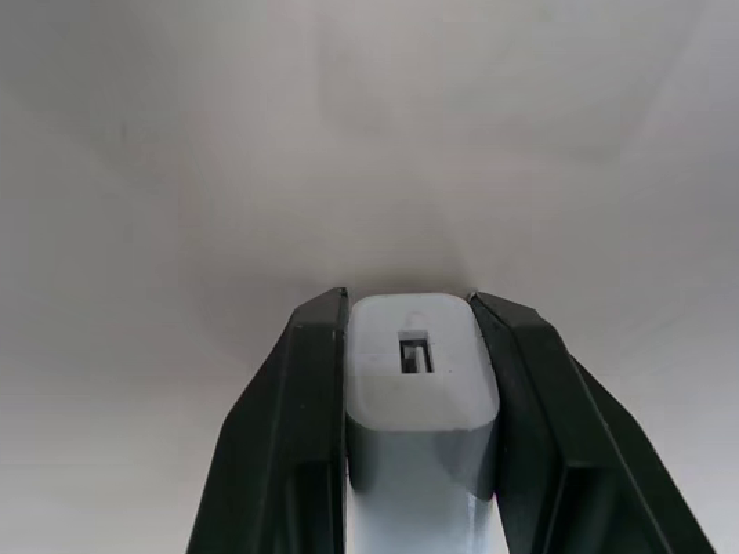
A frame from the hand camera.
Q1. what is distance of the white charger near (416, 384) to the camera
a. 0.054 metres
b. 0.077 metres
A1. b.

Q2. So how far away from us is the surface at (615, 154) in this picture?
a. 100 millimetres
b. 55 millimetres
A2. a.

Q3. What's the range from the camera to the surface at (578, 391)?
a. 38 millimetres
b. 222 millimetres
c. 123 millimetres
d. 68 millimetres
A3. d.

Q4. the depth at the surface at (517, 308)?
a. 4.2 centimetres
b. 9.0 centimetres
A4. b.

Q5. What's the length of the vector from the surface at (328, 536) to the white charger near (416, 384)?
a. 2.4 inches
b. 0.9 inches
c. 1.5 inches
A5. b.

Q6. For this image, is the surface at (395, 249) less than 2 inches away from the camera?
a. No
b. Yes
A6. a.

